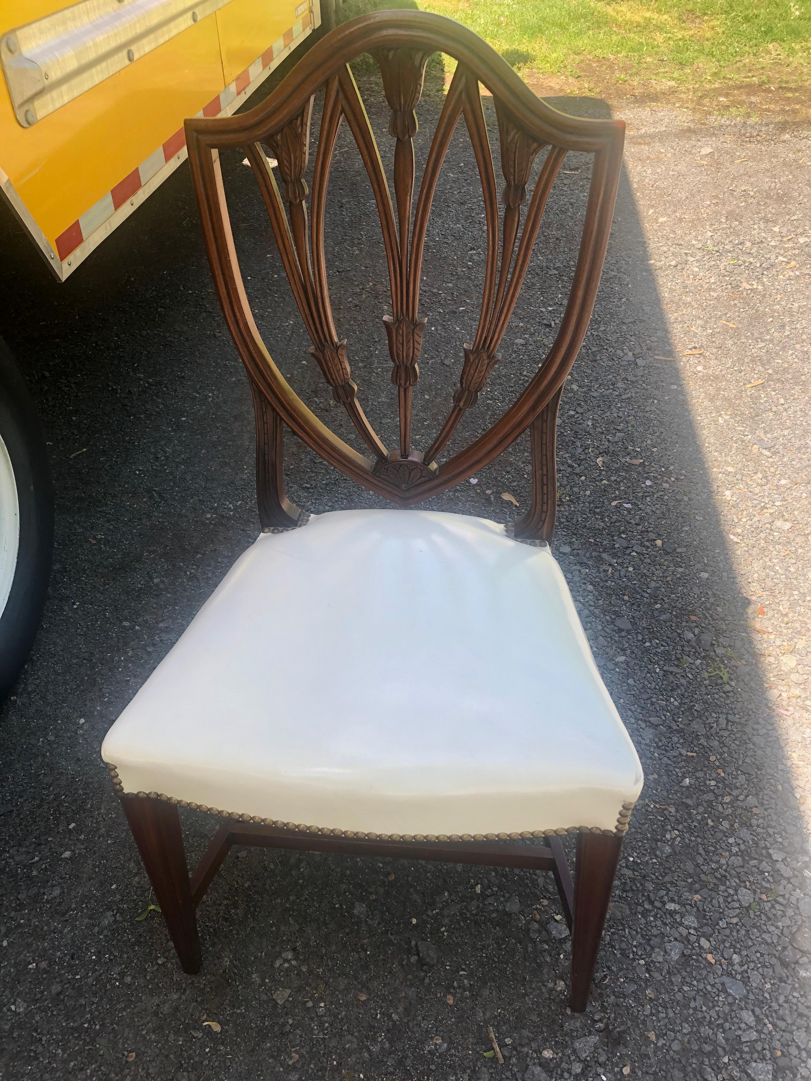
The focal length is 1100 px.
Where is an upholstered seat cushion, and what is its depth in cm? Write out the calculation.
Location: (383, 688)
Edge pixels: (145, 683), (608, 696)
Size in pixels = sqrt((608 - 145)^2 + (696 - 683)^2) = 463 px
Real size: about 47.7 cm
Depth = focal length * real size / size in pixels = 1100 * 47.7 / 463 = 113.3 cm
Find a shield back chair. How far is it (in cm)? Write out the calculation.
Location: (389, 601)
Edge pixels: (374, 851), (412, 11)
Size in pixels = sqrt((412 - 374)^2 + (851 - 11)^2) = 841 px
Real size: about 88.8 cm
Depth = focal length * real size / size in pixels = 1100 * 88.8 / 841 = 116.1 cm
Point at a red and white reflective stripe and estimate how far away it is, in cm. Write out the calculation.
Location: (166, 156)
Edge pixels: (61, 259), (309, 17)
Size in pixels = sqrt((309 - 61)^2 + (259 - 17)^2) = 347 px
Real size: about 57.2 cm
Depth = focal length * real size / size in pixels = 1100 * 57.2 / 347 = 181.3 cm
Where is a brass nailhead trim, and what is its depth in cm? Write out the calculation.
Location: (348, 832)
Edge pixels: (115, 789), (625, 832)
Size in pixels = sqrt((625 - 115)^2 + (832 - 789)^2) = 512 px
Real size: about 51.0 cm
Depth = focal length * real size / size in pixels = 1100 * 51.0 / 512 = 109.6 cm
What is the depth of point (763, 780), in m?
1.604
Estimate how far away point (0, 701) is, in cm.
167.4
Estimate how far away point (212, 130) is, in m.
1.150
